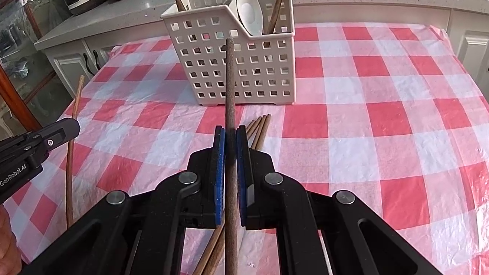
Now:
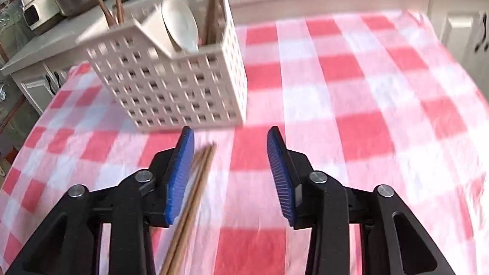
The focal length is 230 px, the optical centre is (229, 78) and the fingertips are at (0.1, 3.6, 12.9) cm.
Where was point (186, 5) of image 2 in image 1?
out of view
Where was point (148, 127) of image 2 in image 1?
[208, 100]
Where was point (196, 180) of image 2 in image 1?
[255, 142]
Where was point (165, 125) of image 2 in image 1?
[225, 99]
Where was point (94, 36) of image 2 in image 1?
[179, 13]
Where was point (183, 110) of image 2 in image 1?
[246, 85]
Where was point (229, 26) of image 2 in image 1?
[292, 20]
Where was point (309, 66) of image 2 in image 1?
[346, 62]
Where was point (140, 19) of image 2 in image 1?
[220, 4]
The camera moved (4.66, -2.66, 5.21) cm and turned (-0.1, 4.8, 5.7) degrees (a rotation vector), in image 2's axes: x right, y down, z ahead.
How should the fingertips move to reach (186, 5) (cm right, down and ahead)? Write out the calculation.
In image 1: out of view, so can't triangulate
Estimated depth ≈ 23.8 cm
Right of the camera ≈ -4.7 cm
Down from the camera ≈ -7.9 cm
Offset = (right, down, depth) − fingertips = (-4.7, -7.9, 23.8) − (0.1, 3.6, 12.9) = (-4.8, -11.5, 10.9) cm
If I closed now, would that point be between the fingertips? no
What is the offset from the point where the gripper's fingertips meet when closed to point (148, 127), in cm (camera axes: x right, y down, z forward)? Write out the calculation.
In image 1: (208, 100)
Lens distortion: too large to triangulate
Estimated depth ≈ 26.7 cm
Right of the camera ≈ -10.0 cm
Down from the camera ≈ 6.1 cm
Offset = (right, down, depth) − fingertips = (-10.0, 6.1, 26.7) − (0.1, 3.6, 12.9) = (-10.1, 2.5, 13.8) cm
If I closed now, would that point be between the fingertips? no
